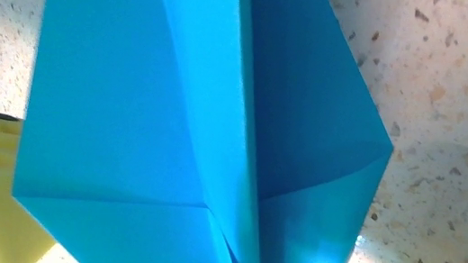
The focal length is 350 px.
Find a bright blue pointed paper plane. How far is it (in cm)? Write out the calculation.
Position in the image: (141, 80)
Opposite edges: (29, 107), (382, 170)
Size in the image = √((382 − 29)² + (170 − 107)²) = 359 px
Physical size ≈ 10.4 cm
Depth = focal length × physical size ÷ size in the image = 350 × 10.4 ÷ 359 = 10.1 cm
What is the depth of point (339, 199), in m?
0.098
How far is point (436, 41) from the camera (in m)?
0.084
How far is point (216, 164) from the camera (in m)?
0.100
